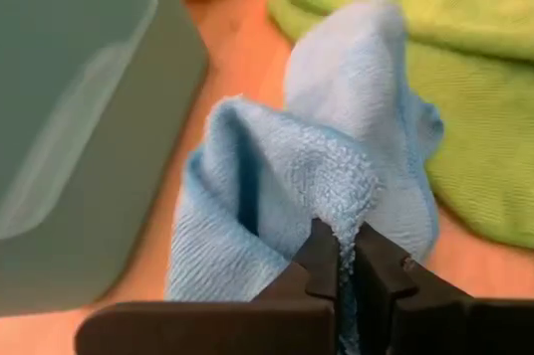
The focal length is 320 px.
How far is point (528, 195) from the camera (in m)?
0.17
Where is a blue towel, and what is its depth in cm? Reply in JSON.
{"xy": [323, 159], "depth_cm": 10.5}
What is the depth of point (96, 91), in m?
0.33
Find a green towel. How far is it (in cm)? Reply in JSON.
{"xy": [516, 70], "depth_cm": 19.7}
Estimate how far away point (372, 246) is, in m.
0.08
